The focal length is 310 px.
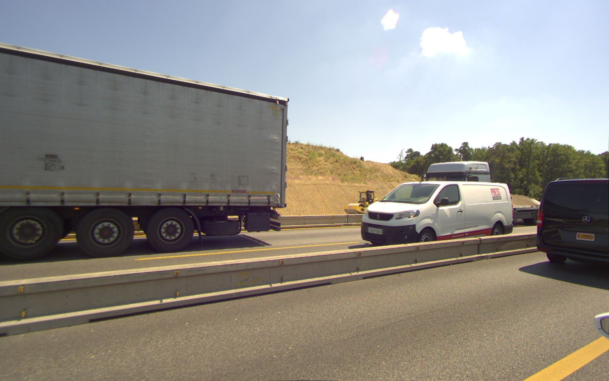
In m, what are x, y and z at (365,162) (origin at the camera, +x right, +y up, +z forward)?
(12.65, 6.19, 66.84)

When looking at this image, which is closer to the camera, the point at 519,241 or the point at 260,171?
the point at 519,241

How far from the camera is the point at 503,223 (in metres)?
9.90

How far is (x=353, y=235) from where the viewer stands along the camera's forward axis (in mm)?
10805

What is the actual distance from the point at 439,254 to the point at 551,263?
247 centimetres

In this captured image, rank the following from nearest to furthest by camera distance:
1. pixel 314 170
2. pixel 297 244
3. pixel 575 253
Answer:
pixel 575 253
pixel 297 244
pixel 314 170

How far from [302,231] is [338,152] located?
54.7 metres

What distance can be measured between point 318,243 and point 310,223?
4.51 metres

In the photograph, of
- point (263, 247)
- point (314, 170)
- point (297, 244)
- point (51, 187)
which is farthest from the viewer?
point (314, 170)

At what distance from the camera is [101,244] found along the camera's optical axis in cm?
757

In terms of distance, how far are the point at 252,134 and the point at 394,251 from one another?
4.65 meters

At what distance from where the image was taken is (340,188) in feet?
153

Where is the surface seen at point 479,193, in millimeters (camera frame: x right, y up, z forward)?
(5063, -17, 9159)

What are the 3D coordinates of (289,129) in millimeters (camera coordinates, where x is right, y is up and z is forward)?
(-492, 1730, 8855)

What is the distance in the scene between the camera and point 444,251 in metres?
6.88

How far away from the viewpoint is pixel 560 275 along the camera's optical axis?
584 cm

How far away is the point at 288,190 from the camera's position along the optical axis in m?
8.92

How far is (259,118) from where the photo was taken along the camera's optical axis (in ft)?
27.4

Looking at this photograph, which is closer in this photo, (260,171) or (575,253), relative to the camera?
(575,253)

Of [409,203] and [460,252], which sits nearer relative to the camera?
[460,252]

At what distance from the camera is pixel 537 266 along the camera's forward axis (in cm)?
650

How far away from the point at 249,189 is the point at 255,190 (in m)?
0.17

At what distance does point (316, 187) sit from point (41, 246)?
125 ft
